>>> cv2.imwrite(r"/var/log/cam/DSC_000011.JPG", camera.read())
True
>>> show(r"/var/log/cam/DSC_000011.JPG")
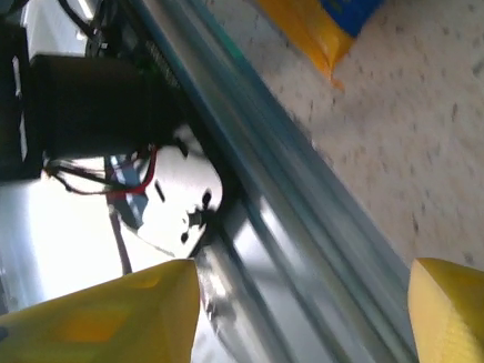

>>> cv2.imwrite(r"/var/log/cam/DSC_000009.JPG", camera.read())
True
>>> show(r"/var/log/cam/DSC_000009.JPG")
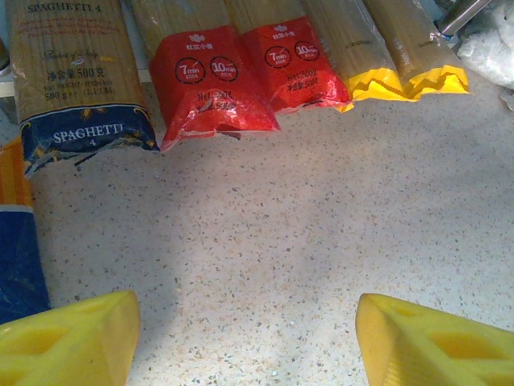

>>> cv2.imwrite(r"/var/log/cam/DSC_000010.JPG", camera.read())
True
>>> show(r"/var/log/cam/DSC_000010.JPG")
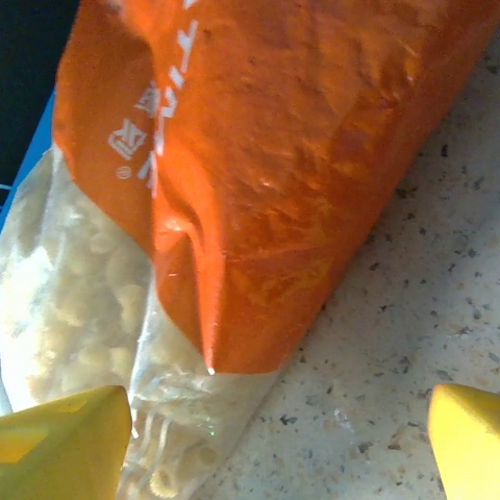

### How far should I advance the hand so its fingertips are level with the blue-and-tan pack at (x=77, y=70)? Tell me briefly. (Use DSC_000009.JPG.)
0.151 metres more.

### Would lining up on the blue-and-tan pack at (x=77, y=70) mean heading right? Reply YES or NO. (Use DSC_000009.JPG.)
NO

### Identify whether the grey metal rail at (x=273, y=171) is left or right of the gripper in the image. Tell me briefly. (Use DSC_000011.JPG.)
Pretty sure it's left.

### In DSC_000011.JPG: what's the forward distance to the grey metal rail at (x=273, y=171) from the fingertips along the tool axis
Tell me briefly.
Roughly 0.108 metres ahead of the tips.

